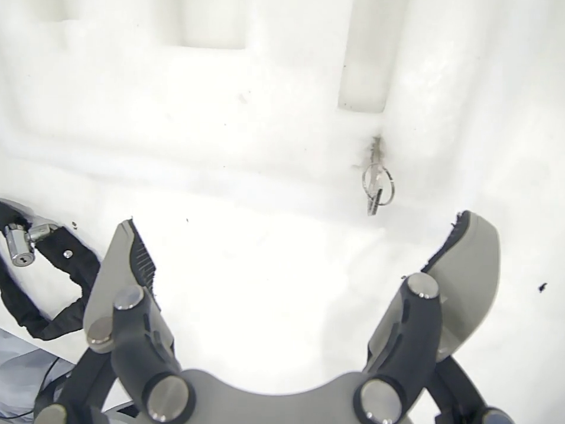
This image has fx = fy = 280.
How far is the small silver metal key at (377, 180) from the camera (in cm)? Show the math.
Physical size ≈ 3.3 cm
Edge pixels: (371, 145), (382, 205)
Size in the image = √((382 - 371)² + (205 - 145)²) = 61 px
Distance from the camera = focal length × physical size / size in the image = 280 × 3.3 / 61 = 15.1 cm
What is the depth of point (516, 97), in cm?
14.2
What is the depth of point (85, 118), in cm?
16.9
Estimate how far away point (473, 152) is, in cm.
12.5
